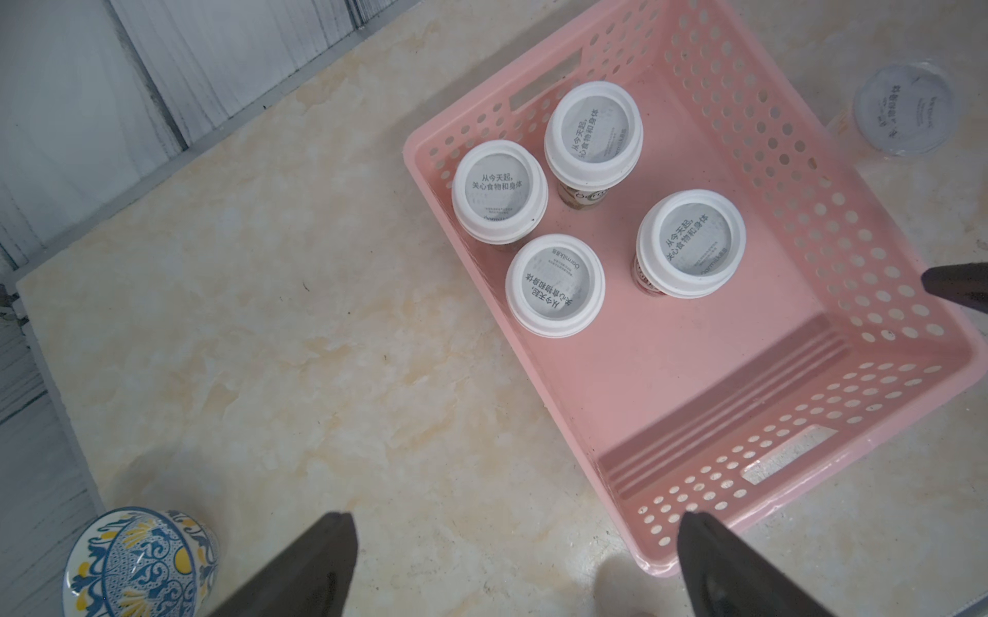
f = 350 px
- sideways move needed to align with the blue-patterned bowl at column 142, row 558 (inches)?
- 13.2 in to the left
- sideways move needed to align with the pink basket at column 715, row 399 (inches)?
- 7.1 in to the right
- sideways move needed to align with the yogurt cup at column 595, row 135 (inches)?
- 2.6 in to the right
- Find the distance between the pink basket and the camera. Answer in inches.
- 11.7 in
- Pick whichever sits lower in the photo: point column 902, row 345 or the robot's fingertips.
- the robot's fingertips
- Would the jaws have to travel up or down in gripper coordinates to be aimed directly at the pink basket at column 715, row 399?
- down
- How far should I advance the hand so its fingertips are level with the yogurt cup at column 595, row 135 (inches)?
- 8.4 in
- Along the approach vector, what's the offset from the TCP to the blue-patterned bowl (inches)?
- 5.2 in
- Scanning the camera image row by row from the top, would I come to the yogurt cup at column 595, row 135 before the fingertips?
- yes
